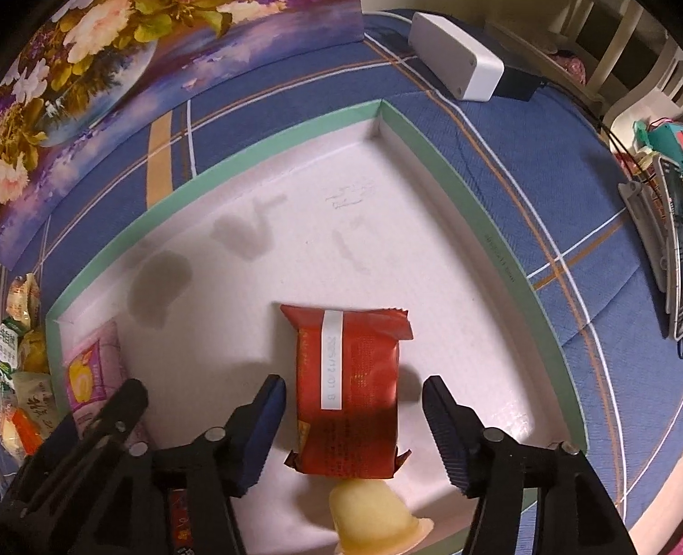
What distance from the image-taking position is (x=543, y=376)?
108 mm

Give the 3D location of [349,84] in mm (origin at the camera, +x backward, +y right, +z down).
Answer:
(-192, 5, -162)

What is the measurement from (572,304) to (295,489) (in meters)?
0.194

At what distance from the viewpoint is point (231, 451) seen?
2.47 inches

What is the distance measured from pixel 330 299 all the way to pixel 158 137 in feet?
0.755

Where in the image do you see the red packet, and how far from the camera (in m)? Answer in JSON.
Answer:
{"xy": [353, 386], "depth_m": 0.099}

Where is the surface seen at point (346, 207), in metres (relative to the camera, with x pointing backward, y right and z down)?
(-0.153, 0.002, -0.039)

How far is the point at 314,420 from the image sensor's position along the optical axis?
0.096 m

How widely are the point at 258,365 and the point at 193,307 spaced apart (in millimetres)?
52

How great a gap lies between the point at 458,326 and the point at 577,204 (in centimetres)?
14.6

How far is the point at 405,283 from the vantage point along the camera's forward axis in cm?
13.8

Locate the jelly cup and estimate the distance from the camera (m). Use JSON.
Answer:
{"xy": [375, 531], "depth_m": 0.077}

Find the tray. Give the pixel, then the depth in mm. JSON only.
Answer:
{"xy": [460, 186], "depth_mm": 124}

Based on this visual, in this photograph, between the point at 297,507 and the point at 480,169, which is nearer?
the point at 297,507

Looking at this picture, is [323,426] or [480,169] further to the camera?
[480,169]

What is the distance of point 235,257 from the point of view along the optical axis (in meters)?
0.149

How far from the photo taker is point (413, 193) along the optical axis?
0.500 feet

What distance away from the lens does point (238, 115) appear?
0.190 metres

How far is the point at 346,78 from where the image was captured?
0.196m

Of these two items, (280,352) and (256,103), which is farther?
(256,103)
